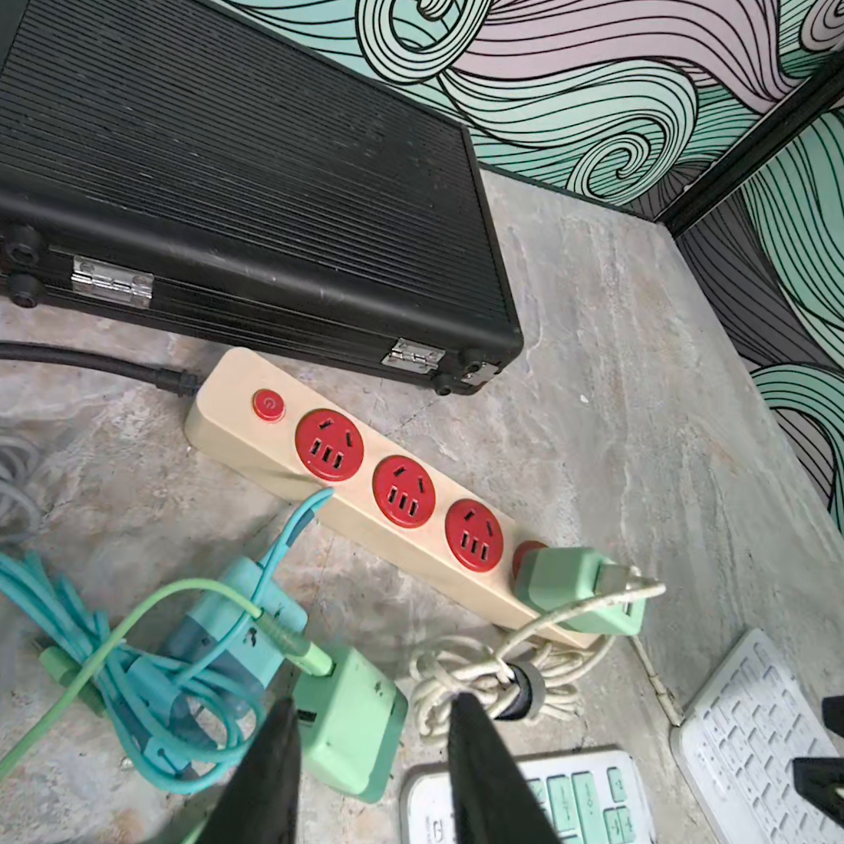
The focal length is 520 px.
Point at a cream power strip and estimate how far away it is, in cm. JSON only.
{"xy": [265, 424], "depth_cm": 24.8}
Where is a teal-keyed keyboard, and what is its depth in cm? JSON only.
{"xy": [587, 789], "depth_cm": 26.6}
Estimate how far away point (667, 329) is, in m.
0.56
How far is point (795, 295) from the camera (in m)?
0.62
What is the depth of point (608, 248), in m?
0.58
